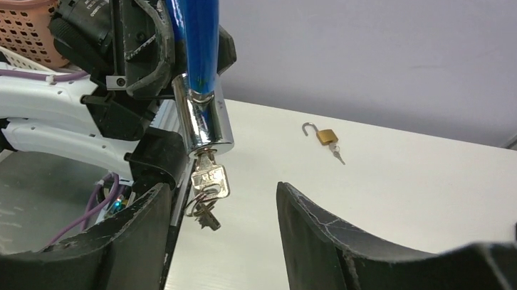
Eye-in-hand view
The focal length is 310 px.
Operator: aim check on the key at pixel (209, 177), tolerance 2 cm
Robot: yes
